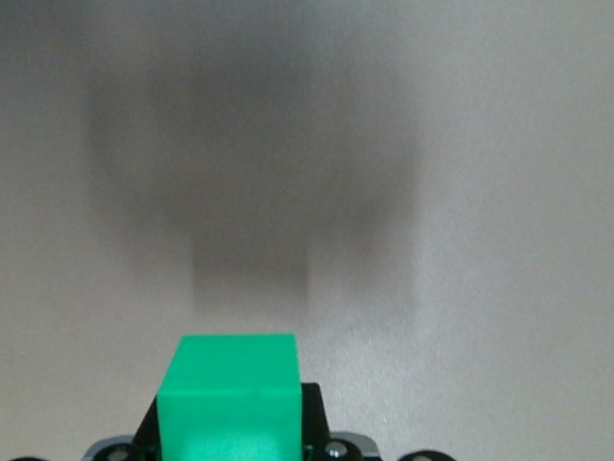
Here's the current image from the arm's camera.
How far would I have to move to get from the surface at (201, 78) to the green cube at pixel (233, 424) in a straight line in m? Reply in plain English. Around 0.145 meters.
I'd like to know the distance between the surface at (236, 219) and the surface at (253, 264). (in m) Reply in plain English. Approximately 0.021 meters.
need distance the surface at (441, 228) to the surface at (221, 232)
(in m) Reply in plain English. About 0.093 meters, straight-line.
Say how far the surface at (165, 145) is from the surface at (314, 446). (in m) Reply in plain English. My estimate is 0.142 meters.
